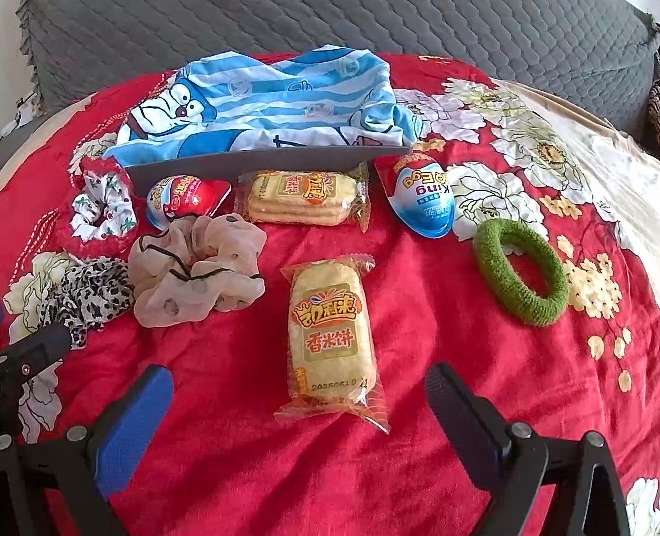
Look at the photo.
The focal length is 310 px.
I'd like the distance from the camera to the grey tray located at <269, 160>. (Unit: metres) About 0.234 metres.
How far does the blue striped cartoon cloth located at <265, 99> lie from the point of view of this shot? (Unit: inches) About 13.8 inches.
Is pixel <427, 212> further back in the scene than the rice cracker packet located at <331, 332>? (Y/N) Y.
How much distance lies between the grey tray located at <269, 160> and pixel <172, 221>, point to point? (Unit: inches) About 3.6 inches.
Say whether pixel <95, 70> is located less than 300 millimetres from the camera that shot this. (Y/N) N.
